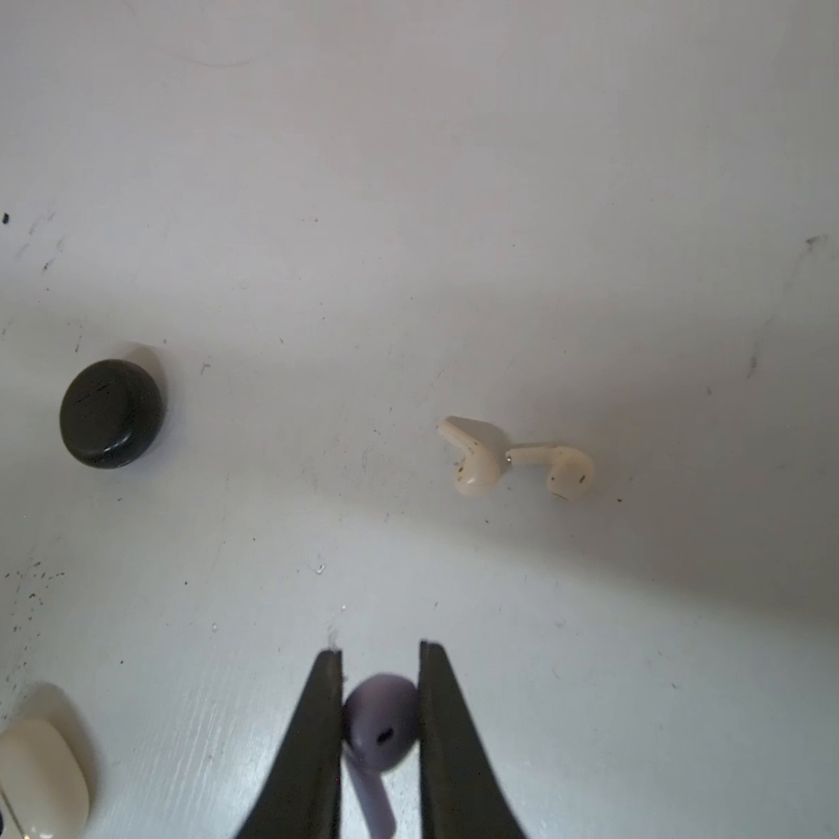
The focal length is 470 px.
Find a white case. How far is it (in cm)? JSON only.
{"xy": [24, 777], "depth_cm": 19.0}
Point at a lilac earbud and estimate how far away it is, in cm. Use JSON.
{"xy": [381, 719], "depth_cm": 8.5}
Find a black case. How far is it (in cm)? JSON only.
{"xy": [112, 413], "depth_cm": 21.8}
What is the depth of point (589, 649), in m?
0.170
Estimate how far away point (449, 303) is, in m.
0.210
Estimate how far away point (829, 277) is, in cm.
17.6
